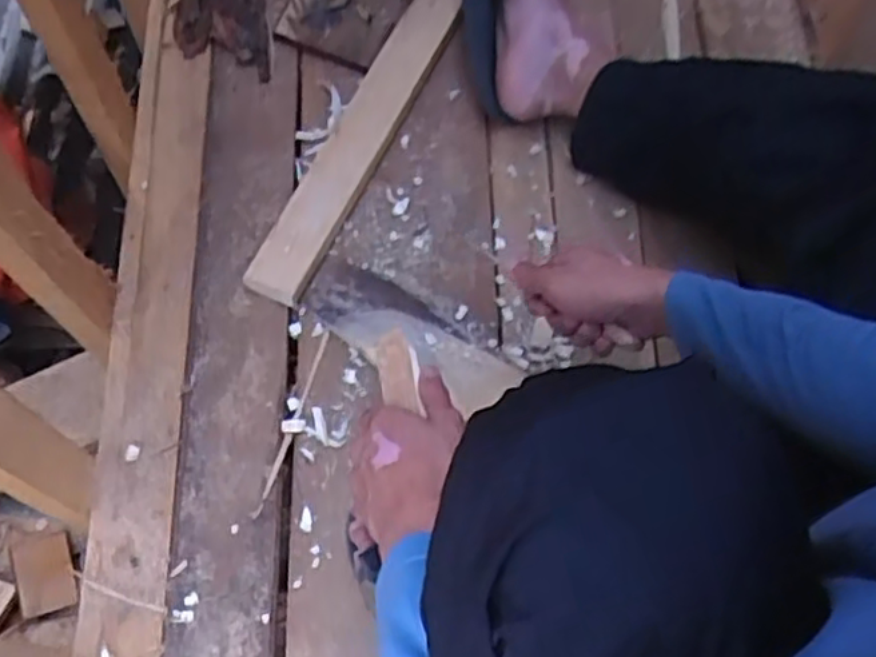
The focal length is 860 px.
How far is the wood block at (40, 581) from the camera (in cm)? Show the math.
Endpoints: (37, 531), (52, 615)
Physical size ≈ 10.4 cm
Size in pixels = √((52 − 37)² + (615 − 531)²) = 85 px
Depth = focal length × physical size ÷ size in pixels = 860 × 10.4 ÷ 85 = 105.2 cm
